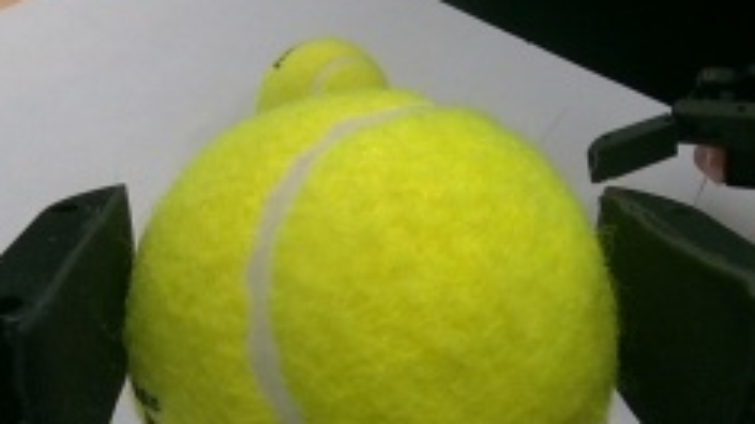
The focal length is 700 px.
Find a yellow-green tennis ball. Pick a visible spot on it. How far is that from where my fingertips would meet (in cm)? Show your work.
Where the fingertips would meet: pixel (348, 265), depth ≈ 10.8 cm
Yellow-green tennis ball: pixel (319, 65), depth ≈ 31.4 cm
Ahead = object depth - fingertip depth = 31.4 - 10.8 = 20.6 cm
Right of the fingertips ≈ -0.4 cm
Down from the fingertips ≈ -9.9 cm
Total distance = √(ahead² + right² + down²) = √(20.6² + (-0.4)² + (-9.9)²) = 22.9 cm
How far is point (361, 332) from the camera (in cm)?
7.9
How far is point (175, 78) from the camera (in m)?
0.395
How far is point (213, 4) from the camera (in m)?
0.457
